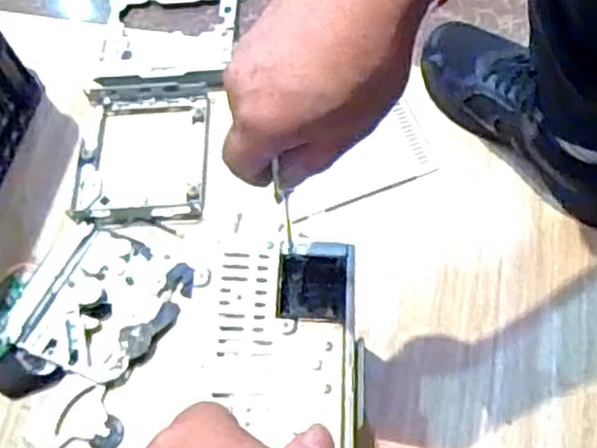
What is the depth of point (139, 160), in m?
0.73
